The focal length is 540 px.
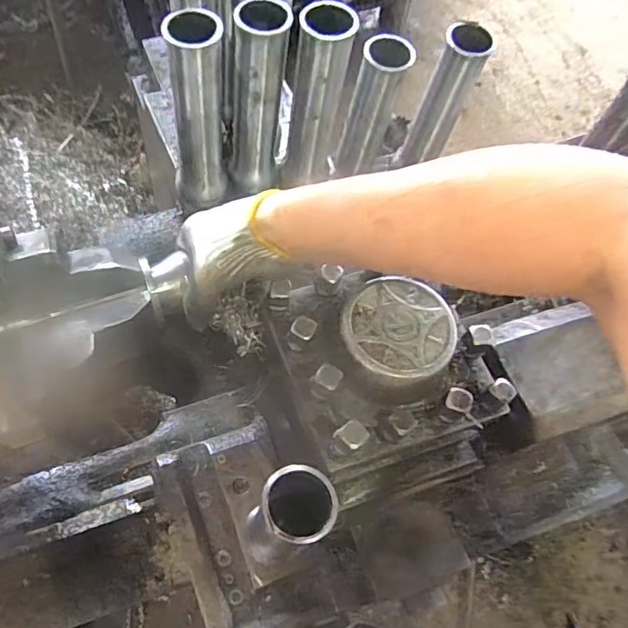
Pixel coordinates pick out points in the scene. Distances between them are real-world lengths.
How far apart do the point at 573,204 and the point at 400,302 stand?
144 mm

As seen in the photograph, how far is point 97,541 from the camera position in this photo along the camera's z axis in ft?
1.812

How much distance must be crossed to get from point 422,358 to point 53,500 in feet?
1.298

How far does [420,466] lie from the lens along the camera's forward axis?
0.499 m

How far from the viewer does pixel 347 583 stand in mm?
497

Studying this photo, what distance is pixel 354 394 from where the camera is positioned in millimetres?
403

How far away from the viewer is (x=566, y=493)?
589mm

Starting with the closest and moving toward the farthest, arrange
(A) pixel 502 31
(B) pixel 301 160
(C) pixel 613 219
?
(C) pixel 613 219 < (B) pixel 301 160 < (A) pixel 502 31

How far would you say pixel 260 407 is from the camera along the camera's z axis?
0.592m

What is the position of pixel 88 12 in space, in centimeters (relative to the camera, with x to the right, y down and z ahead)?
(-82.3, -107.3, 196.0)

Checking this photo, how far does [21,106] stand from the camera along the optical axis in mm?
1597

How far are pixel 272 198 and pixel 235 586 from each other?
14.28 inches

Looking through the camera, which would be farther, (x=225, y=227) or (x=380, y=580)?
(x=380, y=580)

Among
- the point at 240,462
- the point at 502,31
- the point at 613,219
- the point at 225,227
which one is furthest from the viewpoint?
the point at 502,31

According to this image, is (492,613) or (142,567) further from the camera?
(492,613)

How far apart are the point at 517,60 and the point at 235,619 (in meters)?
2.218

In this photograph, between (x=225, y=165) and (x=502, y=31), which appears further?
(x=502, y=31)

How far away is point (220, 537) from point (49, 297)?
0.923 ft

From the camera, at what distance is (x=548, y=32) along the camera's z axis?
7.410ft

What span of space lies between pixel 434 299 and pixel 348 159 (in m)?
0.321

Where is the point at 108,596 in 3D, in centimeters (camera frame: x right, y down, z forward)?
(-23.0, 31.5, 54.7)

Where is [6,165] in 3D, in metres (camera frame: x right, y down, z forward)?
(-0.626, -0.297, 1.050)

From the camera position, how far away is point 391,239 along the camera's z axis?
0.345 meters
